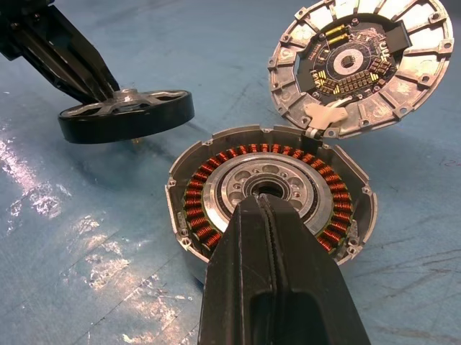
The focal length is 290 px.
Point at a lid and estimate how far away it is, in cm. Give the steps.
Location: (356, 65)
Opposite edges: (269, 69), (446, 69)
Apparent span = 446 - 269 = 177 px
Real span ~ 9.3 cm
Depth = focal length * real span / apparent span = 290 * 9.3 / 177 = 15.2 cm
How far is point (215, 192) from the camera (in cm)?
13.8
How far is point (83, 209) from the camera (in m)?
0.172
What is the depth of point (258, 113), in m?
0.236
